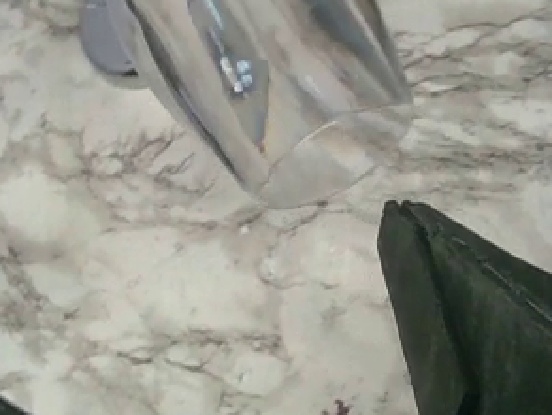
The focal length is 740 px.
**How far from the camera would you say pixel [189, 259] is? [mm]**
520 mm.

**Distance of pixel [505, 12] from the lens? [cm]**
46.9 cm.

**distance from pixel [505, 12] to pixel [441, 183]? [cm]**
11.9 cm.

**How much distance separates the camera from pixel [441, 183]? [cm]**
45.7 cm.

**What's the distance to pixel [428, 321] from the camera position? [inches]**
5.3 in.

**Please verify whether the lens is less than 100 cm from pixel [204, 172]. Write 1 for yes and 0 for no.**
1

